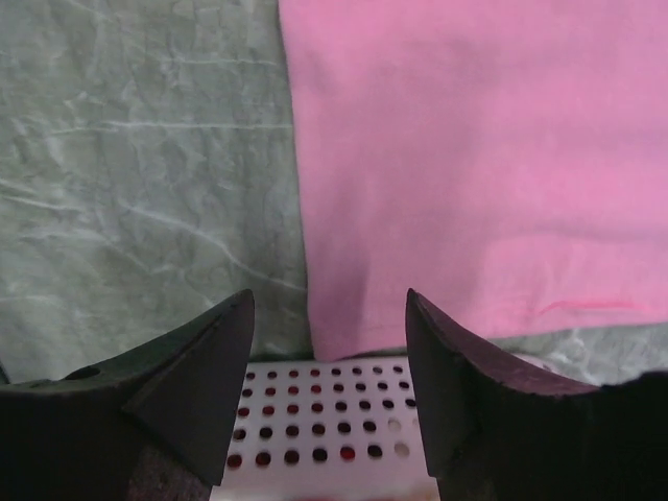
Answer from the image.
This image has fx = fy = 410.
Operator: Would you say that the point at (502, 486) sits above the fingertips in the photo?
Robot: No.
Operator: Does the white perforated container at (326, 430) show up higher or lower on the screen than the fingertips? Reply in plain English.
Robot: In the shot, the white perforated container at (326, 430) appears lower than the fingertips.
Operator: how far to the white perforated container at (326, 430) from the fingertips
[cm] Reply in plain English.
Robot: Distance is 7.1 centimeters.
